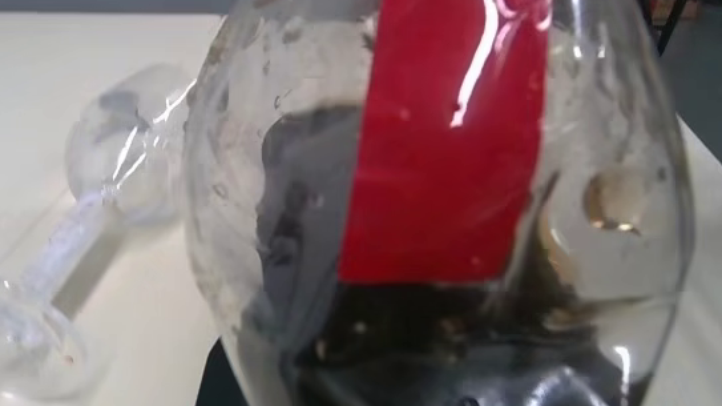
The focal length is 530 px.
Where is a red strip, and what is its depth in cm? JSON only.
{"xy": [448, 145], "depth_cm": 6.2}
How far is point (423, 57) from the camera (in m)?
0.061
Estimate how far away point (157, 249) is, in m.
0.267
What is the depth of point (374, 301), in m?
0.064
